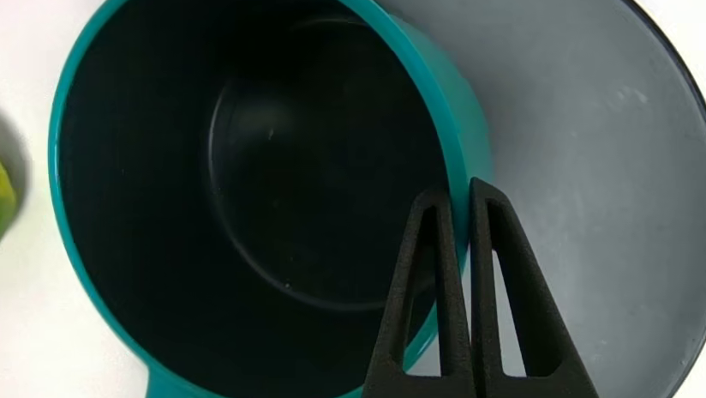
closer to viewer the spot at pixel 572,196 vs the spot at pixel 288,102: the spot at pixel 572,196
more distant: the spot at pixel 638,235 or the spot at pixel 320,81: the spot at pixel 320,81
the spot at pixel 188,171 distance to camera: 23 cm
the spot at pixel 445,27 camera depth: 20 cm
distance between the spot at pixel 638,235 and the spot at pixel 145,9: 18 cm
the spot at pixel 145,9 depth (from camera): 18 cm
